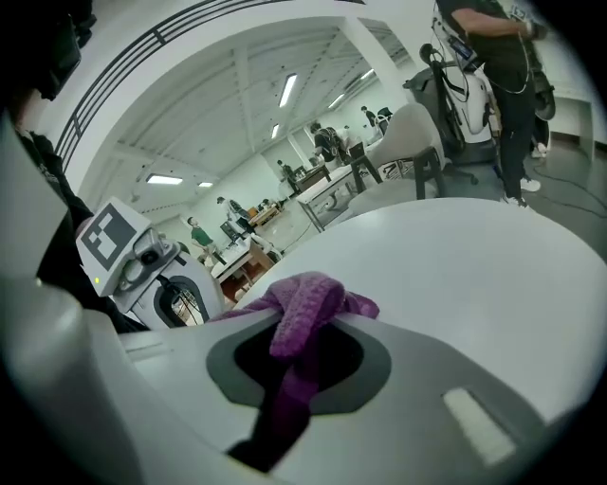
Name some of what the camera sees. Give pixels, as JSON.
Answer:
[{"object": "cloth", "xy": [301, 308]}]

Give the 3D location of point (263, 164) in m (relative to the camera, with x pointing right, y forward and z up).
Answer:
(-1.540, 5.147, 2.853)

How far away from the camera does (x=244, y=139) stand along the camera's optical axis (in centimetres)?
402.5

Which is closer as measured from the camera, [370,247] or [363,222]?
[370,247]

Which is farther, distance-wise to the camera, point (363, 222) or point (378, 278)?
point (363, 222)

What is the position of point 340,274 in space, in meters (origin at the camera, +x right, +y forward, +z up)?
(0.048, 0.180, -0.048)

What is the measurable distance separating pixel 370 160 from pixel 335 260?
0.90 meters

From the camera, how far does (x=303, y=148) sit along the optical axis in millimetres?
5136

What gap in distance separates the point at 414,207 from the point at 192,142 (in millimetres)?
4077

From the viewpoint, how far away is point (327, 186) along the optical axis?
1418mm

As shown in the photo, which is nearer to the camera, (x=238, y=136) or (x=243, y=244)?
(x=243, y=244)

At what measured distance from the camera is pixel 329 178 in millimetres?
1422

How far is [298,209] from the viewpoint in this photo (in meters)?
4.53

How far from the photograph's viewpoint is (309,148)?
516.9 cm

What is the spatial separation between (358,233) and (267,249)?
2101mm

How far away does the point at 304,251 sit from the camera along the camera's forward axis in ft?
0.88

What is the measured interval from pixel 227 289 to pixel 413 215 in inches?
72.07

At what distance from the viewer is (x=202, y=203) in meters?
4.91
